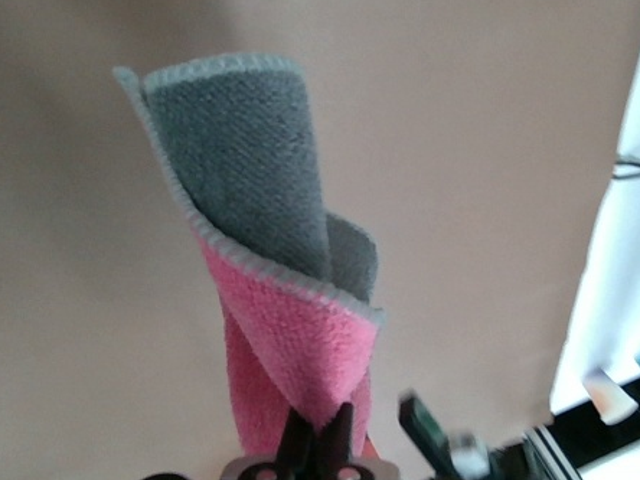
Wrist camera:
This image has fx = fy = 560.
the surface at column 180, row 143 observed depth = 13.9 cm
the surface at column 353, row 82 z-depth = 48.4 cm
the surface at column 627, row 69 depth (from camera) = 57.8 cm
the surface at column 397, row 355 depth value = 77.9 cm
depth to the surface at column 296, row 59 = 45.4 cm
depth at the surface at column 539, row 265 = 75.9 cm
